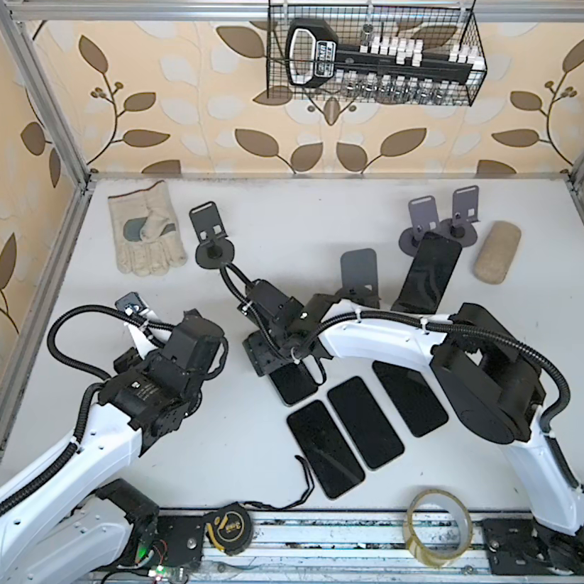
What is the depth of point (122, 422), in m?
0.549
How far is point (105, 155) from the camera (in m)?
1.234
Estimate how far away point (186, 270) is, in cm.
107.5
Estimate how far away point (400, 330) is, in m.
0.595
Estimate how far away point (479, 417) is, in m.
0.531
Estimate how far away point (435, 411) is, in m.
0.882
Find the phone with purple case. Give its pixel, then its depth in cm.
(314, 431), 86.6 cm
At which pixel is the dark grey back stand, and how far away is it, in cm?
(215, 250), 109.7 cm
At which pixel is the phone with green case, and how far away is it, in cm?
(353, 401), 88.9 cm
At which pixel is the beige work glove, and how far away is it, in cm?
(144, 223), 112.4 cm
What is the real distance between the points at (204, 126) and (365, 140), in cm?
36.3
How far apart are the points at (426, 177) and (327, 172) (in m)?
0.233
